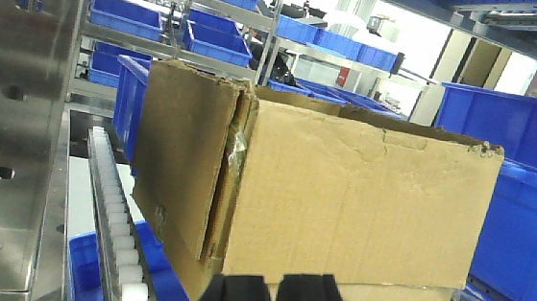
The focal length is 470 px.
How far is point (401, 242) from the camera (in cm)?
48.4
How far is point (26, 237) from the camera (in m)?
0.30
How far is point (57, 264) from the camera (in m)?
0.35
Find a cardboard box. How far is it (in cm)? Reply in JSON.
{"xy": [255, 186], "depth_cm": 38.8}
